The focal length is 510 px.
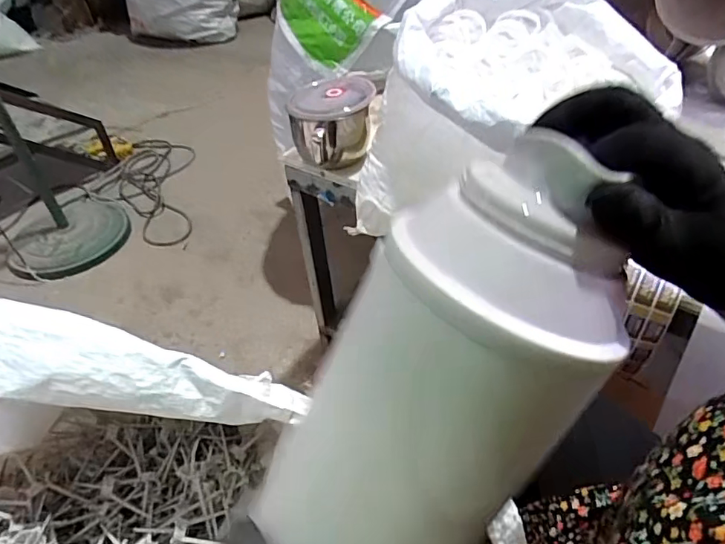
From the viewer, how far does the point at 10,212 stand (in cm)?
218.1

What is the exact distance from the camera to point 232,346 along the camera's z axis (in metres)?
1.40

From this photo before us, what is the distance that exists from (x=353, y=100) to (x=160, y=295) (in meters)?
0.97

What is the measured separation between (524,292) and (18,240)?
1951 mm

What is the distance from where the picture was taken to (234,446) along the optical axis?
3.381 ft

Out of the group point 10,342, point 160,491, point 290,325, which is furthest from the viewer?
point 290,325

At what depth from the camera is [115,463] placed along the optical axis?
42.18 inches

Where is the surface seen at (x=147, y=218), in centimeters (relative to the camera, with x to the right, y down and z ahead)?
(-80.6, -20.2, 191.8)

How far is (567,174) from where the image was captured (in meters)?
0.25

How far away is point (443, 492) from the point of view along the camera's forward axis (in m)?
0.30

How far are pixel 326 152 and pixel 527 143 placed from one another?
66.5 centimetres

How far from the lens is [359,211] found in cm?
81.3

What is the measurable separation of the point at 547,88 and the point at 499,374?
639mm

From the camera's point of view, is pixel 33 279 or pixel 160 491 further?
pixel 33 279

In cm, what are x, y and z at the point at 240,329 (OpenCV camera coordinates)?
(-34.4, 16.2, 144.0)

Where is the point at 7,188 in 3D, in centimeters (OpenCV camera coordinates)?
(-149.5, -35.2, 215.8)

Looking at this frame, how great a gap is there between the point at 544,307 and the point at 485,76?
25.05 inches

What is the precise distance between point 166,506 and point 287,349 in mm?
502

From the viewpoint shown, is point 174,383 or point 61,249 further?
point 61,249

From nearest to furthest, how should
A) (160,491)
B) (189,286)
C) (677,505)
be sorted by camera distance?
(677,505) → (160,491) → (189,286)

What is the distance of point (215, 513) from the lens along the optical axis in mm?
932

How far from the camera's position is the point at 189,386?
2.354 feet
